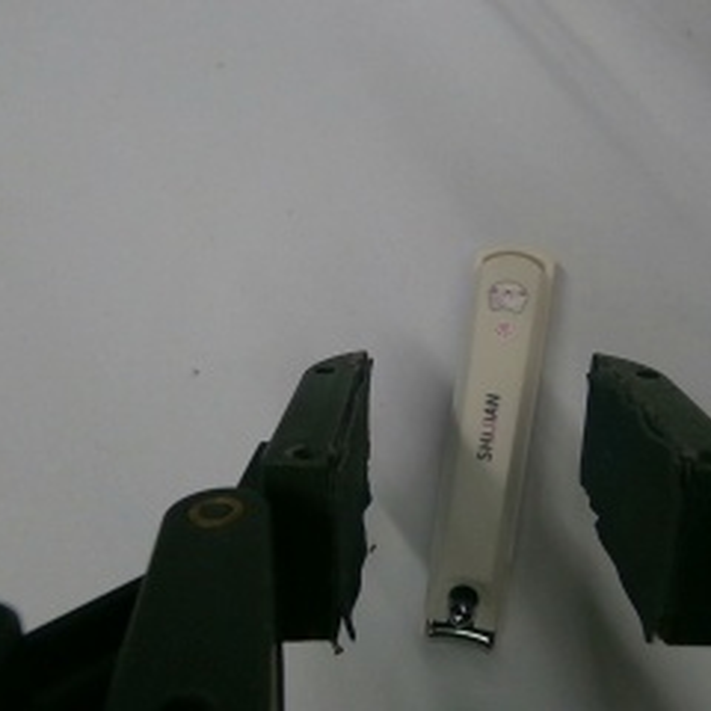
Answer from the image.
Question: The white nail clipper width?
Answer: 0.5 in

Question: What is the distance between the camera and the white nail clipper?
Options: 1.2 in | 0.6 in | 4.5 in | 2.3 in
Answer: 4.5 in

Question: Please tell me how long the white nail clipper is.
Options: 2.8 in | 1.5 in
Answer: 2.8 in

